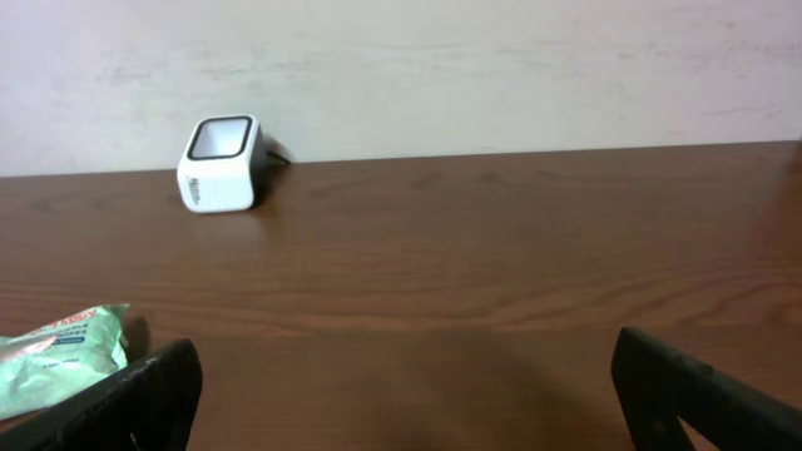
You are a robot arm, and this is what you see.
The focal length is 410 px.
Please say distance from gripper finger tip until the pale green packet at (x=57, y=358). 29.7 cm
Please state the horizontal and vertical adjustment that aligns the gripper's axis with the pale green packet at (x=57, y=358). 23.2 cm to the left / 12.6 cm down
